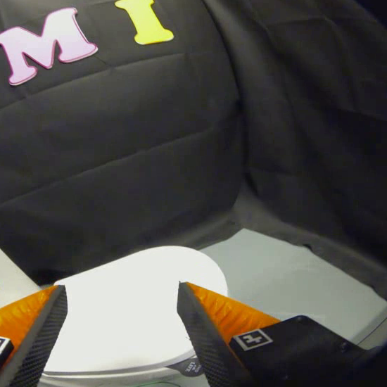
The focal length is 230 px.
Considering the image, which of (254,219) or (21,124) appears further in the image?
(254,219)

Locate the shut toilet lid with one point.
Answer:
(131, 309)

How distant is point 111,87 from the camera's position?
731mm

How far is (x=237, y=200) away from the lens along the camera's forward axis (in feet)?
4.243

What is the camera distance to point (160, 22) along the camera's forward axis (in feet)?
2.379

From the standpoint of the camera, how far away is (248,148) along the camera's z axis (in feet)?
3.823

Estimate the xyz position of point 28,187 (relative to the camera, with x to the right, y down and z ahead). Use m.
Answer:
(-0.615, -0.026, 0.705)

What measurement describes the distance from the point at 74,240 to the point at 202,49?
44.94 inches

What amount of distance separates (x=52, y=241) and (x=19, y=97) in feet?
2.285

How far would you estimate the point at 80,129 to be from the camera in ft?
2.393

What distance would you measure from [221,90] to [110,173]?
65.4 centimetres

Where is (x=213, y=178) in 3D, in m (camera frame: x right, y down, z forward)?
(0.099, -0.082, 1.112)

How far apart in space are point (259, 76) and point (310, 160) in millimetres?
459

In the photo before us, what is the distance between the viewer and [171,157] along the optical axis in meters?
0.948

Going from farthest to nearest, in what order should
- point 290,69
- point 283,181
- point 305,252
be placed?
point 283,181
point 305,252
point 290,69

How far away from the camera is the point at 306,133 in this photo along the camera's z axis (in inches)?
33.41

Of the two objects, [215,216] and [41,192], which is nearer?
[41,192]

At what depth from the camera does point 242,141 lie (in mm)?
1124
